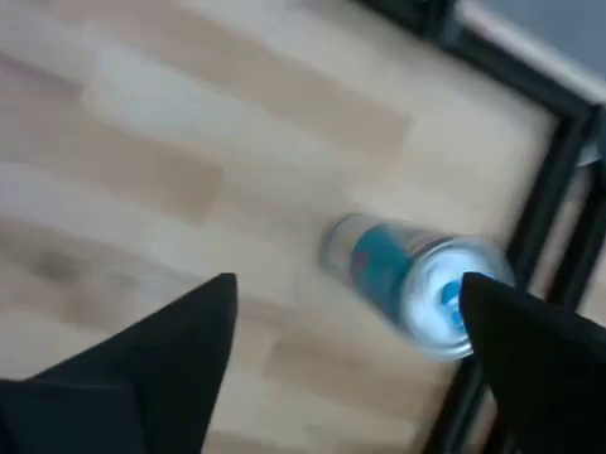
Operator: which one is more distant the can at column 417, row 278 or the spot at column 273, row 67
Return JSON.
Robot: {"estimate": "spot at column 273, row 67"}
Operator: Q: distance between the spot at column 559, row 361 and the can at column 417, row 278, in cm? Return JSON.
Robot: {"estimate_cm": 9.9}
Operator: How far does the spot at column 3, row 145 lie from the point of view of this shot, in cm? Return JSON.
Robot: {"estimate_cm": 25.1}
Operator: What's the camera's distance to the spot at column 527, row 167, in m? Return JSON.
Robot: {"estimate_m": 0.319}
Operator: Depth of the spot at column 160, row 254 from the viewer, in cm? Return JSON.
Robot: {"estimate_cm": 27.6}
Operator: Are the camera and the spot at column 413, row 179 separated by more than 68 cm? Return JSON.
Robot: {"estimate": false}
